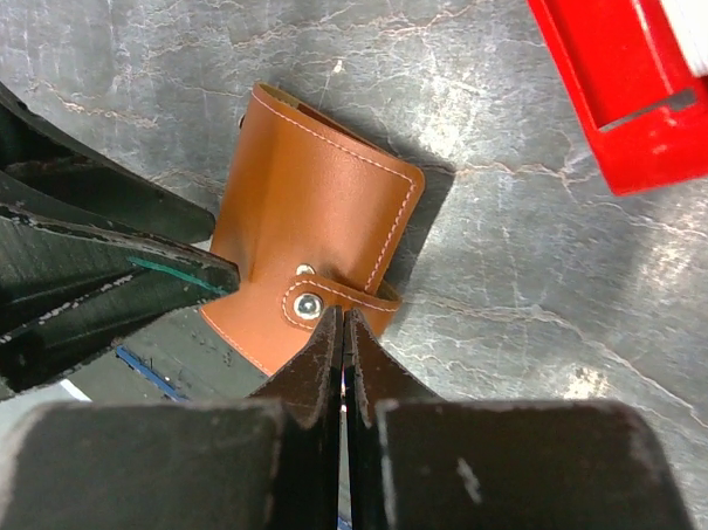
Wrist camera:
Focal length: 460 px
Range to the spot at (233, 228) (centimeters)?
18 cm
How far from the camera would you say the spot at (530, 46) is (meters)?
0.13 m
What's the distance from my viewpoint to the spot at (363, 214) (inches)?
6 in
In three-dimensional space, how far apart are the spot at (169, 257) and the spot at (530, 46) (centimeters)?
13 cm
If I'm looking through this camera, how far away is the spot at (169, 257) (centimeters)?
15 cm
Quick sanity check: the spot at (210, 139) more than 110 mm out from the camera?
yes
